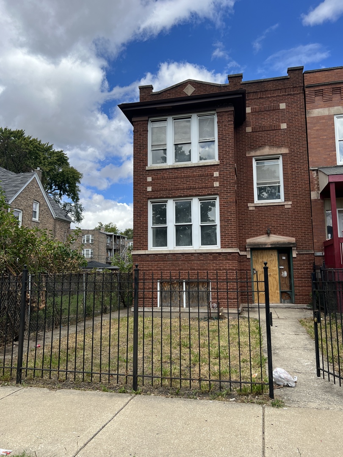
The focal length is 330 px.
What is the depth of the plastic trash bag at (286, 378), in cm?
489.5
